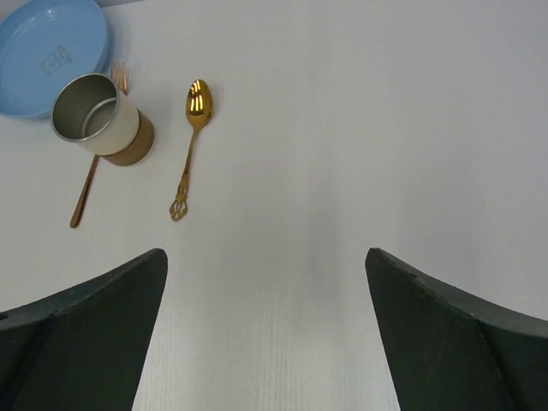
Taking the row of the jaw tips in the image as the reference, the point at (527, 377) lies below it.
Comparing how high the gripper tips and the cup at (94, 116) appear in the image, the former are lower.
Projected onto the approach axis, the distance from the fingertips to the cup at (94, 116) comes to 23.6 centimetres.
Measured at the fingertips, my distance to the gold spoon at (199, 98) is 28.3 centimetres.
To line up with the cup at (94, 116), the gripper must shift left.
